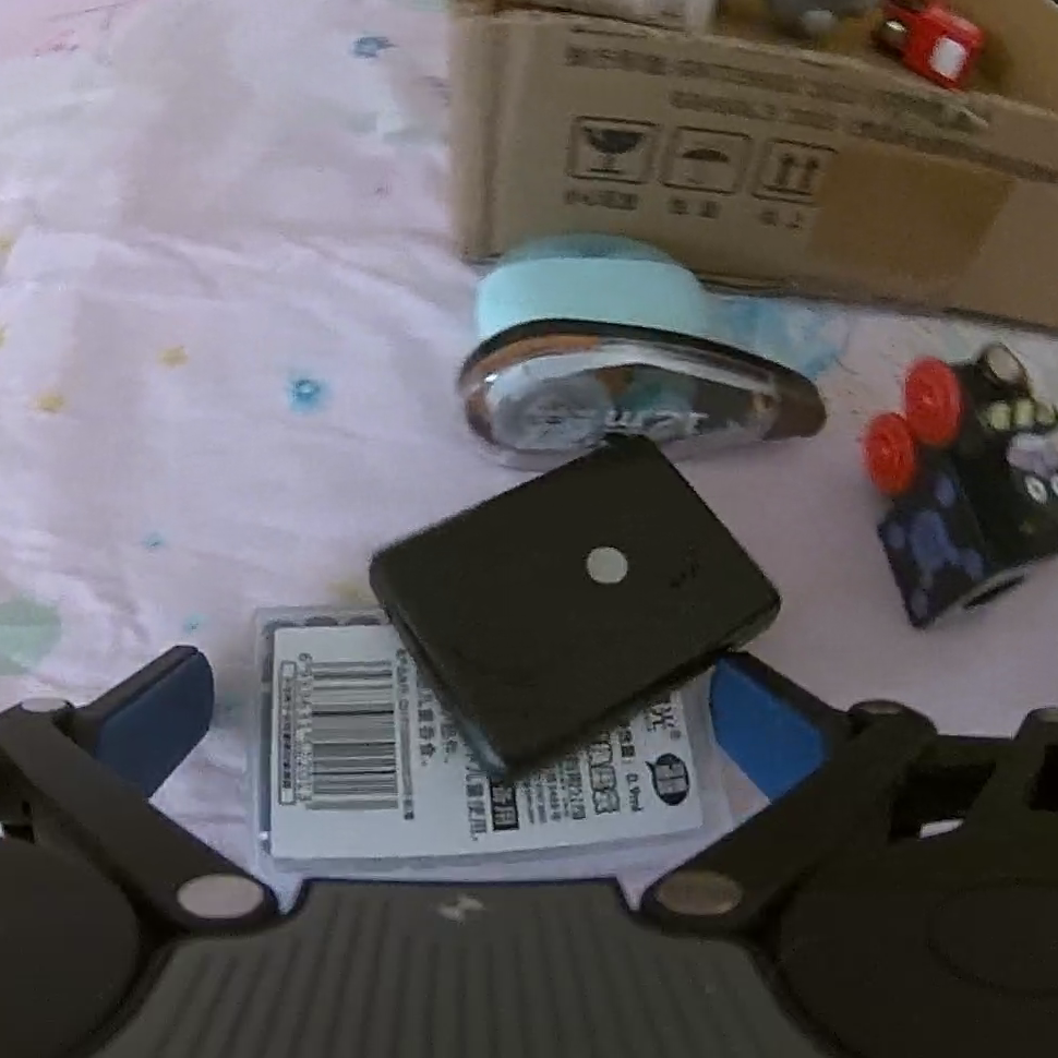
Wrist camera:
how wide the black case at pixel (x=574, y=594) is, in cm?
6.6
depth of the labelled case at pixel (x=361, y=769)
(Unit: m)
0.145
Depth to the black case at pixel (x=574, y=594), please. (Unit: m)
0.152
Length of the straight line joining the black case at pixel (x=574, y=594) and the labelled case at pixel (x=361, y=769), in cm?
5.2
